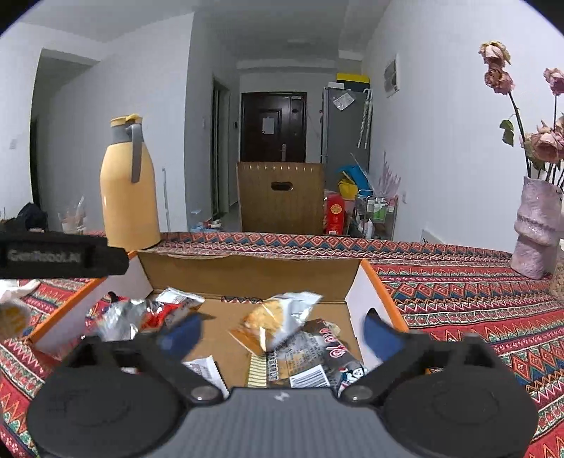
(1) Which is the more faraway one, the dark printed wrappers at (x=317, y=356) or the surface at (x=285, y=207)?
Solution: It's the surface at (x=285, y=207).
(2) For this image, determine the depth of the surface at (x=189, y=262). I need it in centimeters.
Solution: Approximately 34.5 cm.
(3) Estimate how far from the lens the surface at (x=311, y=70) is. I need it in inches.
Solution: About 147.1 in from the camera.
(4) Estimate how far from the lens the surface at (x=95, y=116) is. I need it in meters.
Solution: Its depth is about 2.264 m.
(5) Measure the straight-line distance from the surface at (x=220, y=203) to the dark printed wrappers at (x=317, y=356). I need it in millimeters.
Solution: About 3832 mm, straight-line.
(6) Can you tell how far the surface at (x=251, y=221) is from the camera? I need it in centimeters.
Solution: About 113.0 cm.
